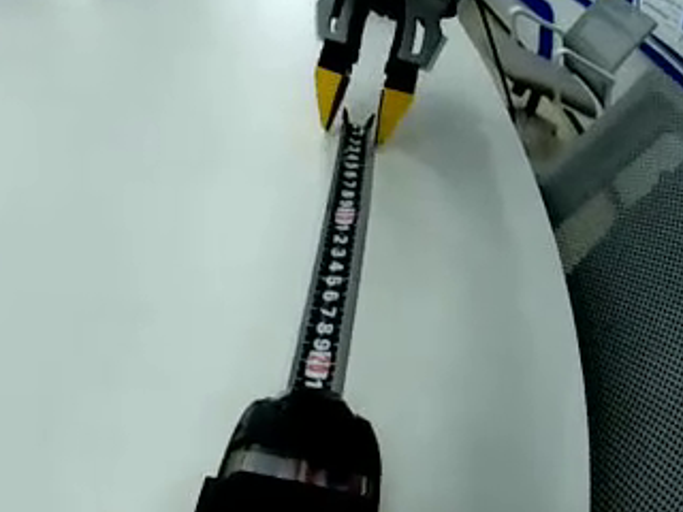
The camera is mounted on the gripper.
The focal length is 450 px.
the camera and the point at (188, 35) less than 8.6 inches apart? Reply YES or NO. NO
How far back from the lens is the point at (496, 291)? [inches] 10.8 inches
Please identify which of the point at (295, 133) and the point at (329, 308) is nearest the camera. the point at (329, 308)
